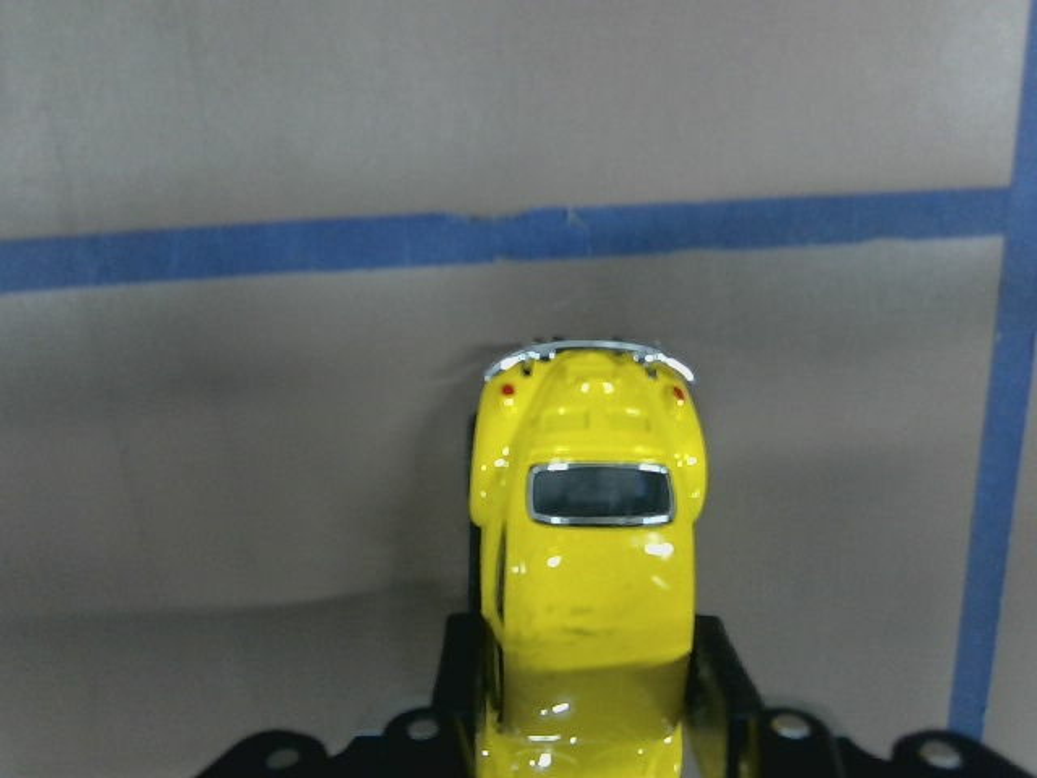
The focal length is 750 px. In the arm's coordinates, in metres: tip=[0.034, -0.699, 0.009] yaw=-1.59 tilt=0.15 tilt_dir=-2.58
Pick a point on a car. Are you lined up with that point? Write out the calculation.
Car: pixel (588, 446)
Where the gripper would land: (565, 603)
Gap right in the image ~ 0.000 m
Gap up in the image ~ 0.052 m
Image right, in the arm's axes = (cos(yaw), sin(yaw)) = (cos(-1.59), sin(-1.59)) = (-0.019, -1.000)
Image up, in the arm's axes = (-sin(yaw), cos(yaw)) = (1.000, -0.019)
Move = gap right * image right + gap up * image up = 0.000 * (-0.019, -1.000) + 0.052 * (1.000, -0.019) = (0.052, -0.001) m
Goal = tip + move = (0.034, -0.699) + (0.052, -0.001) = (0.086, -0.700) m
Length of the move = sqrt(0.052**2 + (-0.001)**2) = 0.052 m
Lined up (within 0.02 m)? 0.052 >= 0.02, so no
